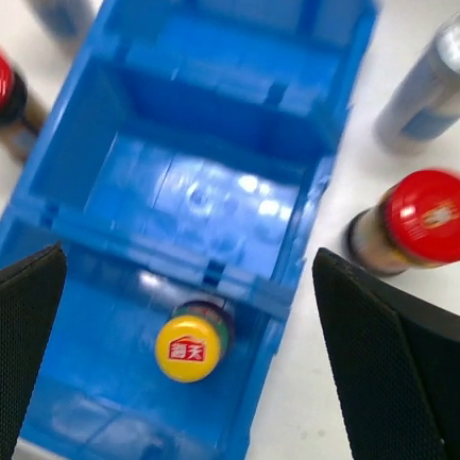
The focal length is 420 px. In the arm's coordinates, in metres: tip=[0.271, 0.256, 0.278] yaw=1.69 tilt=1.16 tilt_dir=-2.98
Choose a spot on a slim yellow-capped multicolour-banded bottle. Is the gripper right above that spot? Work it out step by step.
Slim yellow-capped multicolour-banded bottle: pixel (191, 343)
Spot straight below the gripper: (214, 291)
Offset right in the image: about -0.006 m
Offset up in the image: about -0.034 m
Image right, in the arm's axes = (cos(yaw), sin(yaw)) = (cos(1.69), sin(1.69)) = (-0.119, 0.993)
Image up, in the arm's axes = (-sin(yaw), cos(yaw)) = (-0.993, -0.119)
Move = offset right * image right + offset up * image up = -0.006 * (-0.119, 0.993) + (-0.034) * (-0.993, -0.119) = (0.034, -0.002) m
New position = tip + move = (0.271, 0.256) + (0.034, -0.002) = (0.305, 0.254) m
Length of the move = sqrt(0.034^2 + (-0.002)^2) = 0.034 m
Lined up (within 0.02 m)? 0.034 >= 0.02, so no
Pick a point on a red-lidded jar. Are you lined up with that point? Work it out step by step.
Red-lidded jar: pixel (428, 221)
Spot straight below the gripper: (214, 291)
Offset right in the image: about 0.145 m
Offset up in the image: about 0.044 m
Image right, in the arm's axes = (cos(yaw), sin(yaw)) = (cos(1.69), sin(1.69)) = (-0.119, 0.993)
Image up, in the arm's axes = (-sin(yaw), cos(yaw)) = (-0.993, -0.119)
Move = offset right * image right + offset up * image up = 0.145 * (-0.119, 0.993) + 0.044 * (-0.993, -0.119) = (-0.061, 0.139) m
New position = tip + move = (0.271, 0.256) + (-0.061, 0.139) = (0.210, 0.395) m
Length of the move = sqrt((-0.061)^2 + 0.139^2) = 0.152 m
Lined up (within 0.02 m)? 0.152 >= 0.02, so no
